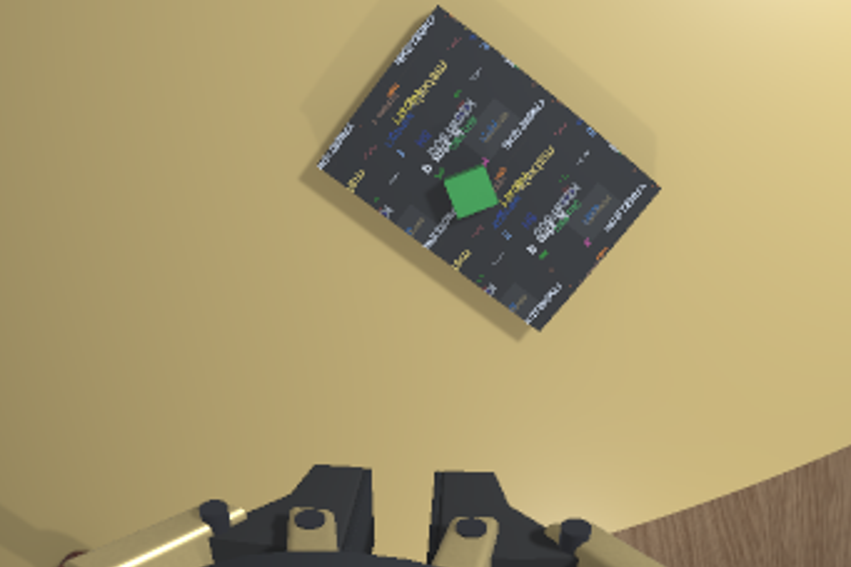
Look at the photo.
Q: which direction should the robot hand go, and how much, to face the book at x=525, y=161 straight on
[centimetres]
A: 4.4 centimeters to the right, then 3.4 centimeters up
Q: Must the end effector translate rightward to align with the block at x=470, y=191? Write 1 for yes and 0 for no.
A: 1
Q: Pixel x=799, y=86: lateral and vertical shift needed to align the TCP? [centimetres]
A: 22.8 centimeters to the right, then 8.9 centimeters up
Q: Moving forward 10 centimeters along where it's aimed, does the hand stay short of the book at x=525, y=161? Write 1 for yes and 0 for no.
A: 1
Q: sideways offset pixel x=612, y=266 vs gripper
[centimetres]
A: 10.4 centimeters to the right
Q: Determine the vertical component, in the gripper camera image, of the block at x=470, y=191's offset from the gripper's pointing line. [centimetres]
A: 1.8 centimeters up
Q: What's the approach distance from the fingertips to the block at x=470, y=191? [centimetres]
A: 27.9 centimeters
Q: How much does the wrist need to advance for the fingertips to be even with pixel x=799, y=86? [centimetres]
A: 30.7 centimeters
